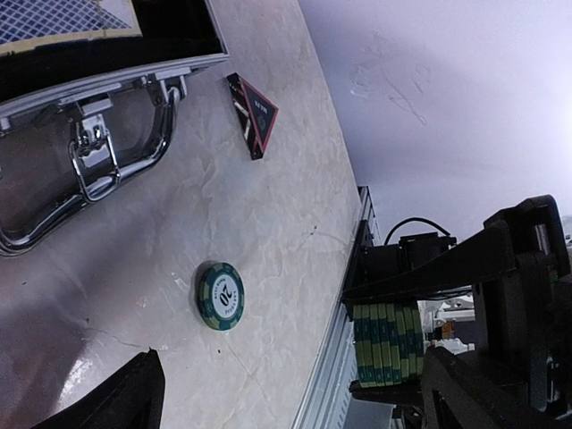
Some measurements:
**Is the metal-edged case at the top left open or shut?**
Open

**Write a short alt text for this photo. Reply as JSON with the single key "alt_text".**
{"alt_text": "A gripper holds a stack of green poker chips beside a pale tabletop with a single chip and an open metal-edged case."}

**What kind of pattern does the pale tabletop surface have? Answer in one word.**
Marbled

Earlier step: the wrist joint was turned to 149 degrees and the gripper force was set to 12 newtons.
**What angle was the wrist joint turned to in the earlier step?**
The wrist joint was turned to 149 degrees.

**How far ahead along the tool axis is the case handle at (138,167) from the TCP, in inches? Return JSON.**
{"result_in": 2.5}

